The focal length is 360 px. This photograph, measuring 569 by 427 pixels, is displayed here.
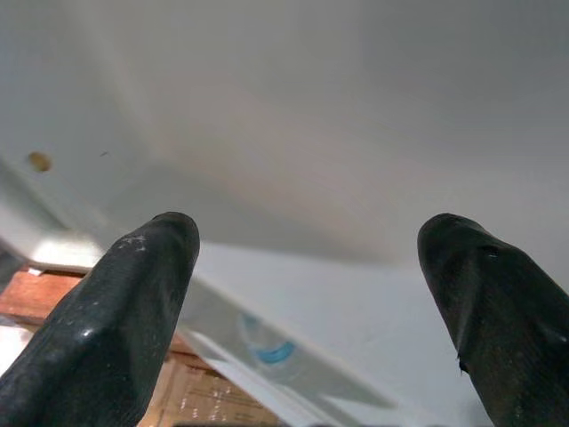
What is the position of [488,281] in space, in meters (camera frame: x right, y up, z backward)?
(0.038, -0.013, -0.070)

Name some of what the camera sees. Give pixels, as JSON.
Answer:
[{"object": "blue cap", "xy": [277, 353]}]

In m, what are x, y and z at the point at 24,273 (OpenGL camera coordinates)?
(-0.558, -0.130, -0.757)

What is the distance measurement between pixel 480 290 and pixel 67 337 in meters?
0.07

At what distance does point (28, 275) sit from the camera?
2.472ft

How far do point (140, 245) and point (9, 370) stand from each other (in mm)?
28

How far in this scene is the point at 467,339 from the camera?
0.253ft

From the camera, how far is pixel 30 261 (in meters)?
0.73

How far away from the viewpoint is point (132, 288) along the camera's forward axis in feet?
0.21

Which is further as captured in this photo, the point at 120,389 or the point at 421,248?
the point at 421,248

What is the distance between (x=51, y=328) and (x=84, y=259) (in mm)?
750

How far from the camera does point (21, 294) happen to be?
28.80 inches

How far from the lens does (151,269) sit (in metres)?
0.07

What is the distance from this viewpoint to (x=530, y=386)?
6.0 cm

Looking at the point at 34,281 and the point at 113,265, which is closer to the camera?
the point at 113,265

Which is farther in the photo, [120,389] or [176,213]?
[176,213]

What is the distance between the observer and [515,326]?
2.46 inches

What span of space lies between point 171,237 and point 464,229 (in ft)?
0.22
